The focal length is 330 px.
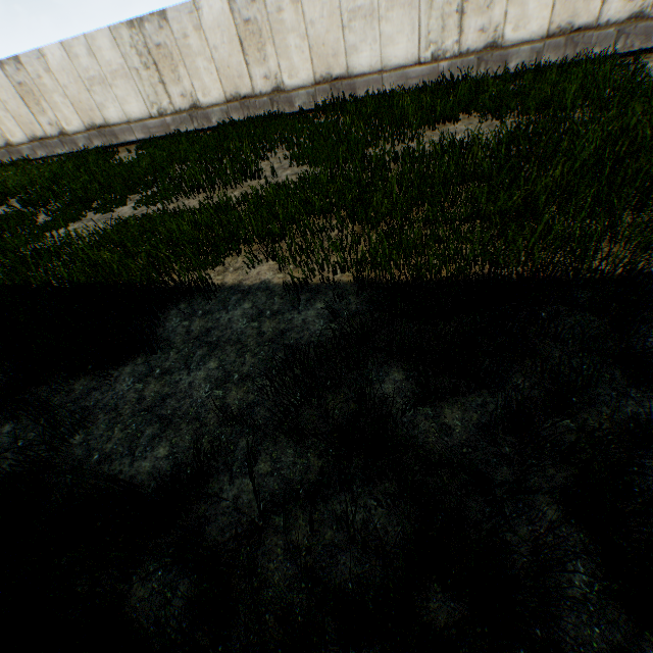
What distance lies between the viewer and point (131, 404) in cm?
340

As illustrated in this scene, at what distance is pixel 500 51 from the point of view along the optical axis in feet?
33.6

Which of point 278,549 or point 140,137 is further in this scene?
point 140,137

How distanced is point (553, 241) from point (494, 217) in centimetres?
108

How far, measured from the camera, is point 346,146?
815cm

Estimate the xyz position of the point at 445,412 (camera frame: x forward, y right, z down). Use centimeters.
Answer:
(269, 98, 71)

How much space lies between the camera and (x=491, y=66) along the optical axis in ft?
34.5

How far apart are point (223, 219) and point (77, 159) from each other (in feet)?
39.6

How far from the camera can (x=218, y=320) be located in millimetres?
4164

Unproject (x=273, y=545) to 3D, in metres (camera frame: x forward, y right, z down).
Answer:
(2.22, -0.36, 1.49)

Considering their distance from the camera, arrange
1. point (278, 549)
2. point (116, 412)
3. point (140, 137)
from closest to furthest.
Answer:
1. point (278, 549)
2. point (116, 412)
3. point (140, 137)

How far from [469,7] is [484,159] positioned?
8.55 metres

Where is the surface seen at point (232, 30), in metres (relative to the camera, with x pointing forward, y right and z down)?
(11.32, -3.27, -10.28)

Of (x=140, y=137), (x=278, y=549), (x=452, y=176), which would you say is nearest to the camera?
(x=278, y=549)

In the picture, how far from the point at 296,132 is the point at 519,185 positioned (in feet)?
24.4

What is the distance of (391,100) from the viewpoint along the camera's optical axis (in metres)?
9.98

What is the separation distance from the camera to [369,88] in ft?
38.1

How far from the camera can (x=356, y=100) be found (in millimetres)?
11375

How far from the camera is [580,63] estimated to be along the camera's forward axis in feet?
27.6

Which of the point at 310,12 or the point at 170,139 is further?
the point at 170,139

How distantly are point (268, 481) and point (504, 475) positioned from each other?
1.72 meters

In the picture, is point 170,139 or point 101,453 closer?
point 101,453

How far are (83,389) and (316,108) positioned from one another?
1261cm
